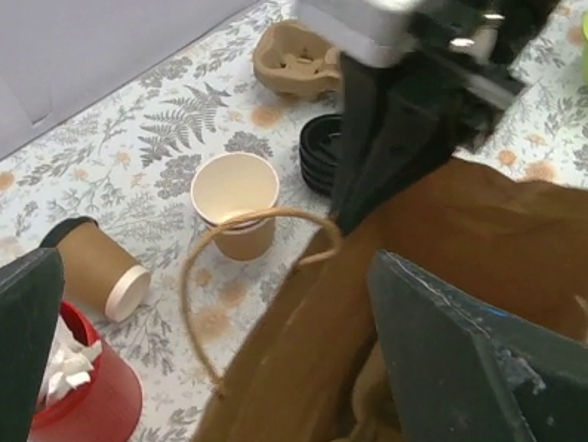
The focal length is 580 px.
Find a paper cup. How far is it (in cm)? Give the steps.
Pixel: (105, 281)
Edges: (51, 233), (133, 310)
Size in the image = √((133 − 51)² + (310 − 233)²) = 112 px
True size ≈ 11.6 cm
Depth = focal length × true size ÷ size in the image = 580 × 11.6 ÷ 112 = 60.1 cm
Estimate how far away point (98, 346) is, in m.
0.395
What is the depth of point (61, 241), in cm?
59.2
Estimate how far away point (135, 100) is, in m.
0.808
